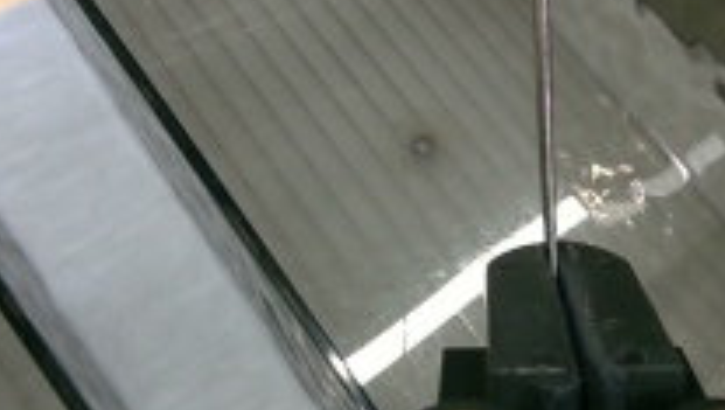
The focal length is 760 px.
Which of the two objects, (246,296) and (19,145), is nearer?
(246,296)

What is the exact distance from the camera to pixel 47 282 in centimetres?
23.9

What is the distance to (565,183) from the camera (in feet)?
0.838

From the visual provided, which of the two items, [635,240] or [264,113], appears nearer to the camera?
[635,240]

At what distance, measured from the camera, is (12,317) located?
0.154 metres

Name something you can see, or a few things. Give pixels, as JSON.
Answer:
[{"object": "thin rod", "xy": [544, 26]}]

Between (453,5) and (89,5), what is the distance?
0.143 meters

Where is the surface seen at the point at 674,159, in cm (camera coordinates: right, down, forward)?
(11.1, -1.7, 25.9)

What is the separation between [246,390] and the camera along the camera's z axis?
22.4 centimetres

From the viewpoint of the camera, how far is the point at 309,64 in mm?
276

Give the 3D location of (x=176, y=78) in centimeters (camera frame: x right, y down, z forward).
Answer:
(-6.0, -4.2, 27.1)

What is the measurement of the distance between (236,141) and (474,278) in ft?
0.295

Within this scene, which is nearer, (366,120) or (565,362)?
(565,362)

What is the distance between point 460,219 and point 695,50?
9.1 centimetres

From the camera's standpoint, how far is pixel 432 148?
0.261m

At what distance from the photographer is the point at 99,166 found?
0.257 m

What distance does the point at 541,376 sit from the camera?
0.074 meters
